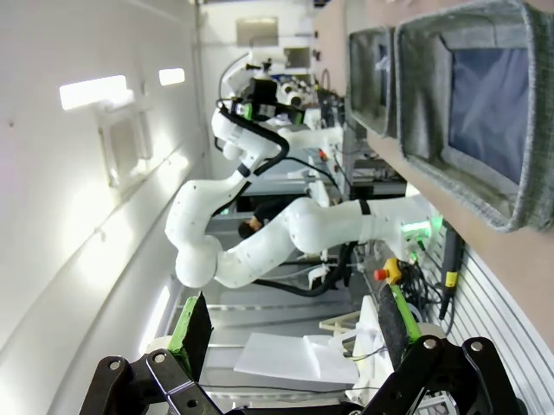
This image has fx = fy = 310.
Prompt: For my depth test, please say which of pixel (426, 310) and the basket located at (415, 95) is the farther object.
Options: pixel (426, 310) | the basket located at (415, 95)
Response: pixel (426, 310)

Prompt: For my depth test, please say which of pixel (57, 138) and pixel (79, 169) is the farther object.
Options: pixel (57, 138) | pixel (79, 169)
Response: pixel (79, 169)

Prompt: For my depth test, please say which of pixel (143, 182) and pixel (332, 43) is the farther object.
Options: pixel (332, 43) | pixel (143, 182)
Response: pixel (143, 182)

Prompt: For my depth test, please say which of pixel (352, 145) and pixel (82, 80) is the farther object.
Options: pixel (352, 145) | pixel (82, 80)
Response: pixel (82, 80)

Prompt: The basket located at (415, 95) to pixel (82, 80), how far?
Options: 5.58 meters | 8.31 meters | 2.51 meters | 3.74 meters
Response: 2.51 meters

